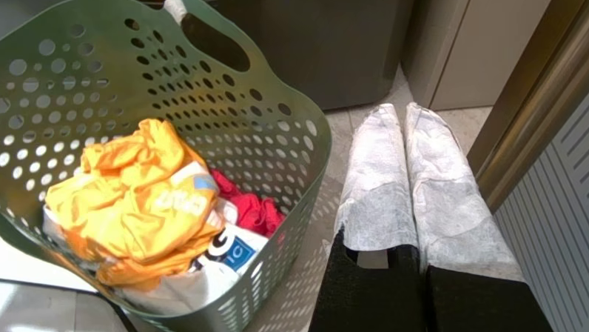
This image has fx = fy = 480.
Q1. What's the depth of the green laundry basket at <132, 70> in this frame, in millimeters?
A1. The depth is 697 millimeters.

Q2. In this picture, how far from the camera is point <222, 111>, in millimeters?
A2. About 656 millimeters.

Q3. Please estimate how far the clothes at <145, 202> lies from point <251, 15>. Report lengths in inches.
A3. roughly 11.5 inches

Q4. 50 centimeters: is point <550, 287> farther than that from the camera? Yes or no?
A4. no

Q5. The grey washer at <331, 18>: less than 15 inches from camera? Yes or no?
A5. no

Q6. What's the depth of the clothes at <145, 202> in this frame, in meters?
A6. Around 0.673 meters.

